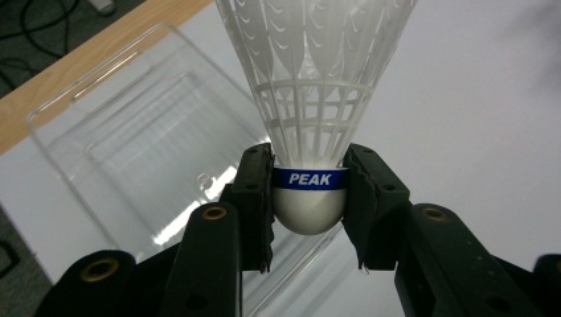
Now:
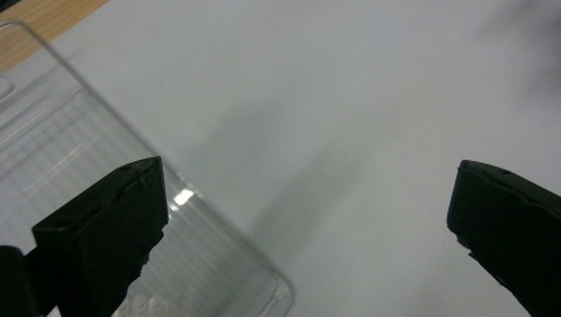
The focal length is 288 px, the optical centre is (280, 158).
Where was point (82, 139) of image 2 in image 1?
[202, 97]
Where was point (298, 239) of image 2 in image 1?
hidden
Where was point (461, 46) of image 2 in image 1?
[486, 45]
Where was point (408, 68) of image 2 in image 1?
[442, 59]
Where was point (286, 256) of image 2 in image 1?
hidden
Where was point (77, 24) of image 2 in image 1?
[195, 16]
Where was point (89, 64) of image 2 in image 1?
[204, 45]
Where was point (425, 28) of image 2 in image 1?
[458, 29]
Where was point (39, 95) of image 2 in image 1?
[171, 65]
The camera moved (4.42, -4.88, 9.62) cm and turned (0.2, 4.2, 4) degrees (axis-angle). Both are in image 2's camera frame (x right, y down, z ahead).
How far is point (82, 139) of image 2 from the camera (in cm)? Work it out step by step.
In image 1: (202, 97)
Lens distortion: small
Without the rotation = (202, 97) rotated by (-0.2, -4.2, -4) degrees = (175, 103)
Shift in x = 175 - 82 = 93 px
Pixels from centre = 175 - 280 = -105 px
Depth = (focal length × move right - pixels from centre × move ahead) / shift = (288 × 4.42 - (-105) × 9.62) / 93 = (1272.96 - (-1010.1)) / 93 = 2283.06 / 93 = 24.5 cm
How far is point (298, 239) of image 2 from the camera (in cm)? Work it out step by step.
In image 1: hidden, so can't triangulate
Estimated depth ≈ 22.2 cm
